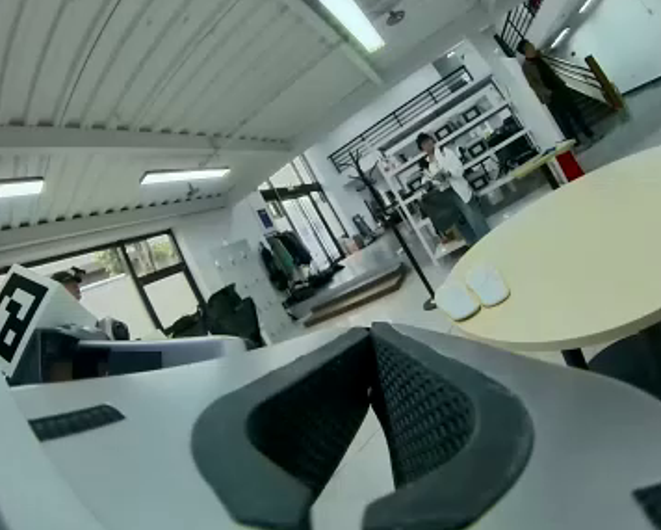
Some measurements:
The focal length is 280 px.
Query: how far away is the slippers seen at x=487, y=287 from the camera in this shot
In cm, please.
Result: 73 cm.
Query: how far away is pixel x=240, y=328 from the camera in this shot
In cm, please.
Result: 208 cm.
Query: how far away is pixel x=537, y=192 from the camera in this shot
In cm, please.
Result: 318 cm.
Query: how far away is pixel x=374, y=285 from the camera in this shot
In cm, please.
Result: 445 cm.
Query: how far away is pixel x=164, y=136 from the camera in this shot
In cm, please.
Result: 264 cm.
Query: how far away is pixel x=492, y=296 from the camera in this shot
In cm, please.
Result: 67 cm.
